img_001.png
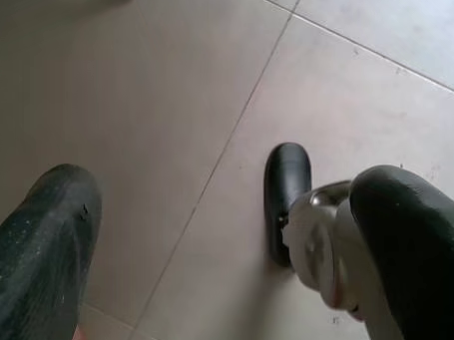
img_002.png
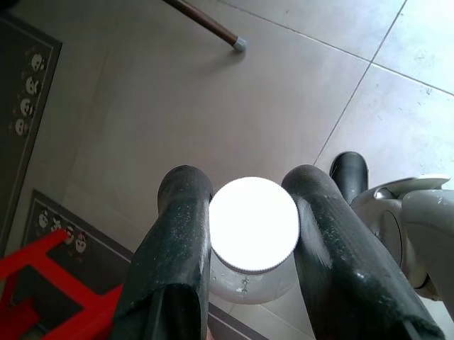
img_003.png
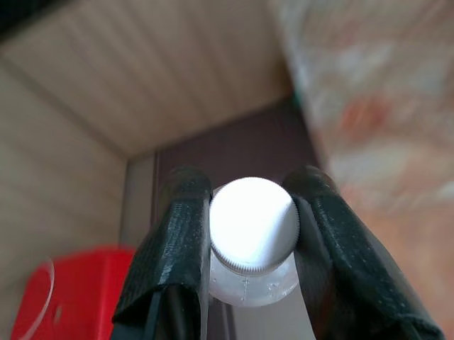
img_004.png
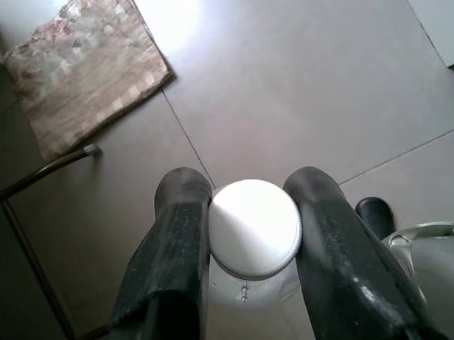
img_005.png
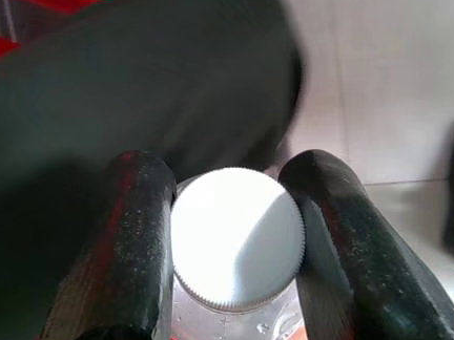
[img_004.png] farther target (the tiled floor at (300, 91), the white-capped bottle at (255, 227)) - The tiled floor.
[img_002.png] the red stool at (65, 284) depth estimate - 70.7 cm.
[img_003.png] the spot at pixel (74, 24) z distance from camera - 87.3 cm.
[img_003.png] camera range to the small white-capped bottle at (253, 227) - 8.0 cm.
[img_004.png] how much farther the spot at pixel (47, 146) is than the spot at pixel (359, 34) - 21.9 cm.
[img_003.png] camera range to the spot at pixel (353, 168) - 22.3 cm.
